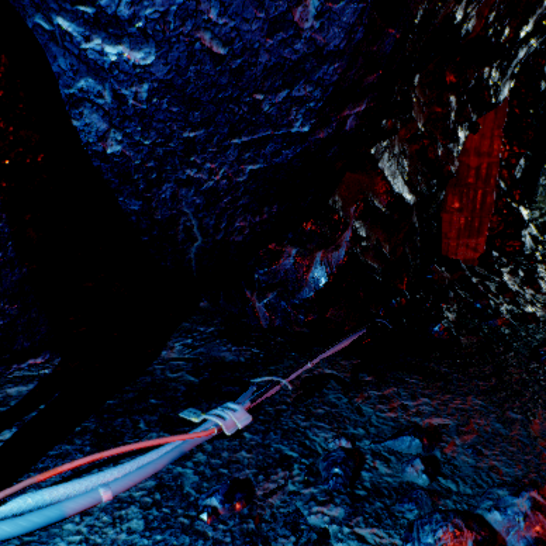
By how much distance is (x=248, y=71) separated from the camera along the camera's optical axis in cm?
210

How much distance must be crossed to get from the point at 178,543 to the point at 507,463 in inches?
61.7

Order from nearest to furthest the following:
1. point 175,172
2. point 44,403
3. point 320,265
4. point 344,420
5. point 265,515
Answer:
point 265,515 → point 344,420 → point 175,172 → point 44,403 → point 320,265

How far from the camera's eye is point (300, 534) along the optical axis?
66.0 inches

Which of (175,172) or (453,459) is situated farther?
(175,172)

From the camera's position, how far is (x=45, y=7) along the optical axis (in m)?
1.94

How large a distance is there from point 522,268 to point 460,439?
380 cm

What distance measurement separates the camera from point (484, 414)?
2.46 meters

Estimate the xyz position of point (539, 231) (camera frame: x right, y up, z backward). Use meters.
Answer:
(5.46, 0.83, -8.83)

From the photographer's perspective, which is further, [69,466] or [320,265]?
[320,265]

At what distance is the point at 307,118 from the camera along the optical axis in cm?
231

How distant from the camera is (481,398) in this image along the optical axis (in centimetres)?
261

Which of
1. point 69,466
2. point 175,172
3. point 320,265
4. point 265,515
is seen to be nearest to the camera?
point 265,515

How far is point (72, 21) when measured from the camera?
1946 millimetres

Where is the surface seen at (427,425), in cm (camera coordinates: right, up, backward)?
(88, -87, -237)

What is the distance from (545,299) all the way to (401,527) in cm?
380

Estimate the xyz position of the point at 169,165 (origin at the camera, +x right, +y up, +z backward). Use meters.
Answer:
(-0.52, 0.54, -2.57)

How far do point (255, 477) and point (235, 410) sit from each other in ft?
1.73

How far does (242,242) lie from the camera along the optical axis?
318cm

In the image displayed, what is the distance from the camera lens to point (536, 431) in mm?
2263

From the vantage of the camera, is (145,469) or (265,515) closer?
(265,515)

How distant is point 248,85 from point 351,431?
178cm

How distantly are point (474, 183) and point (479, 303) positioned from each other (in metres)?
1.59
